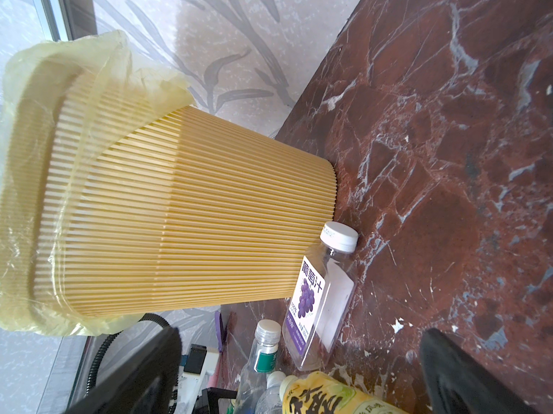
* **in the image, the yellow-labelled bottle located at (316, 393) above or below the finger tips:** below
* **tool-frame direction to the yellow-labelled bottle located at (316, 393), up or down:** down
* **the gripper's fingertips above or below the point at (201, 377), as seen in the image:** above
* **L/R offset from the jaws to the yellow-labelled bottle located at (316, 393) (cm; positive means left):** -2.0
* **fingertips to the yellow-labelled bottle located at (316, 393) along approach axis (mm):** 65
